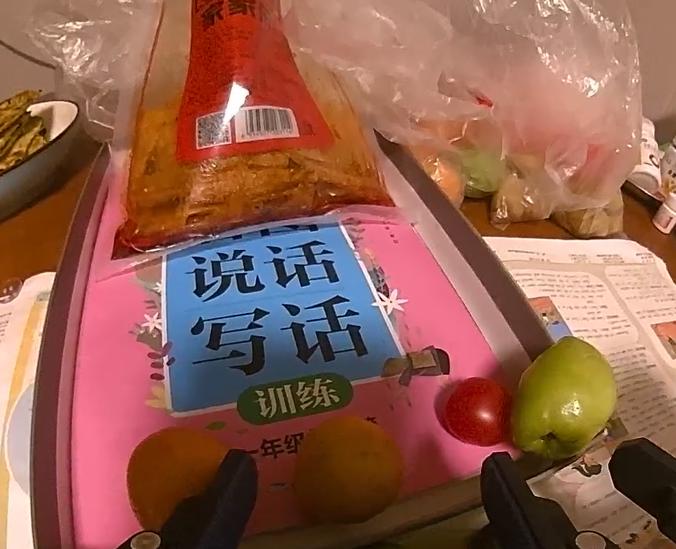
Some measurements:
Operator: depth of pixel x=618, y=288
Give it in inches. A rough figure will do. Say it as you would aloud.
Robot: eleven inches
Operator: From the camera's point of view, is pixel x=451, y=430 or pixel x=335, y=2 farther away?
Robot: pixel x=335, y=2
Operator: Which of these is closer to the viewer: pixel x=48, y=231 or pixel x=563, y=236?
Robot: pixel x=48, y=231
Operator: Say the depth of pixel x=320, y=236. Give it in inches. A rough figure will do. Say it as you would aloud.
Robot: ten inches
